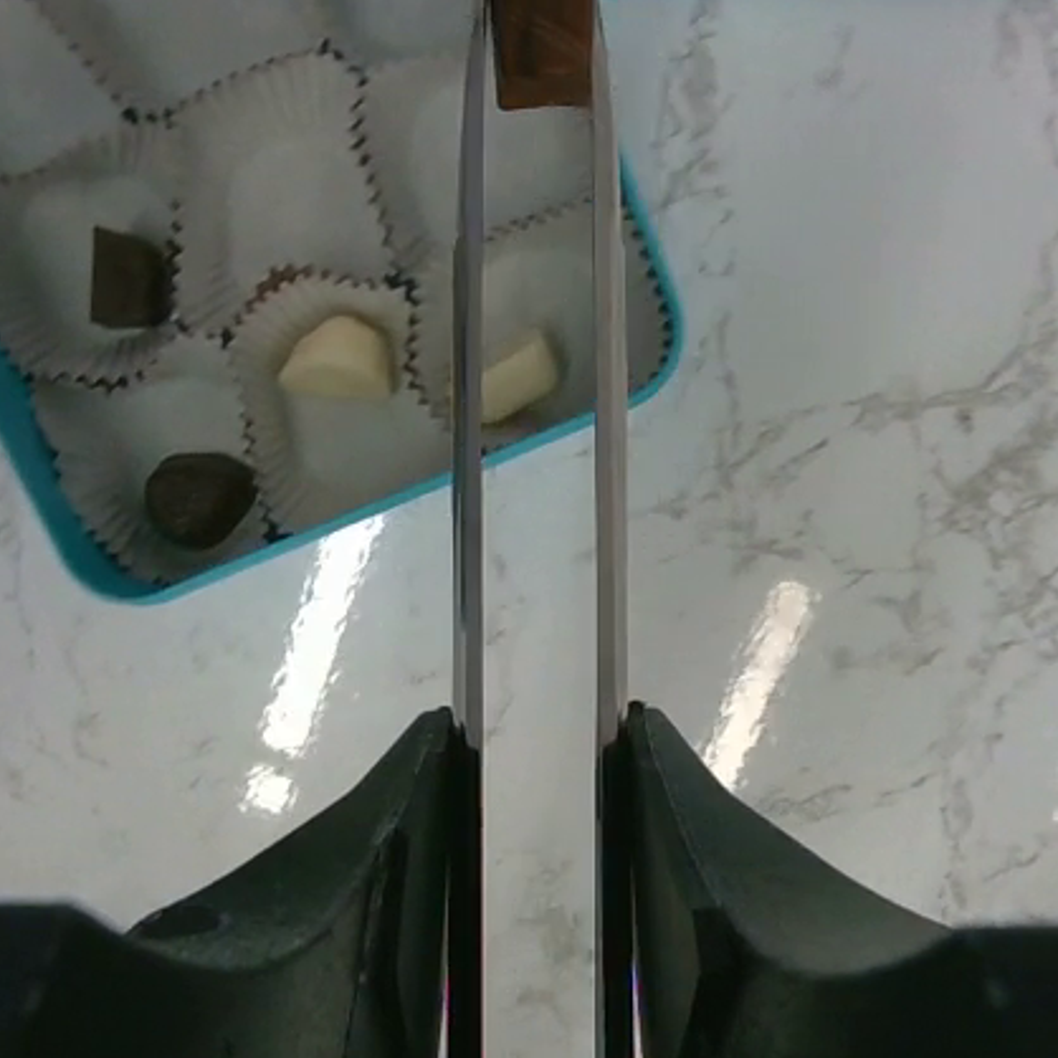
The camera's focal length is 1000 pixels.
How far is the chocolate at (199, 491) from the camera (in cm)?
31.2
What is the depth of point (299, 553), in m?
0.33
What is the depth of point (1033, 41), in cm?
30.3
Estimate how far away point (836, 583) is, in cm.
33.6
